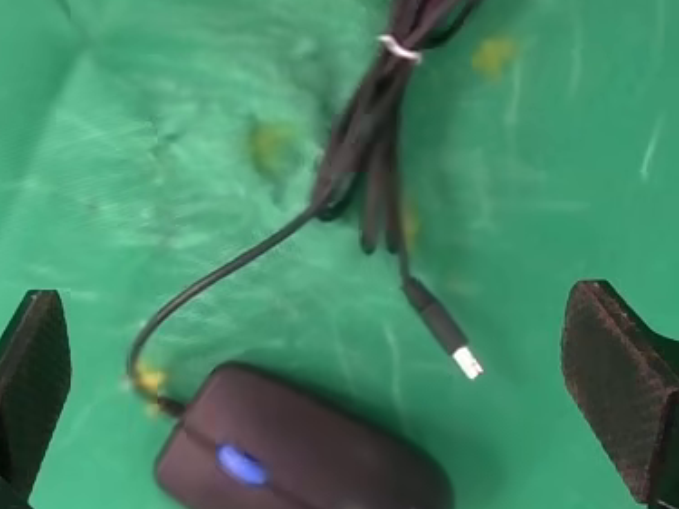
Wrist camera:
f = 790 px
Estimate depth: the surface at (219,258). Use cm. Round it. 26 centimeters
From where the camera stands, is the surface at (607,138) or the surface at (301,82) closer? the surface at (301,82)
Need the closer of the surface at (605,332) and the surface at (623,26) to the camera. the surface at (605,332)
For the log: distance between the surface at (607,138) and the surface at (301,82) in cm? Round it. 11 centimeters
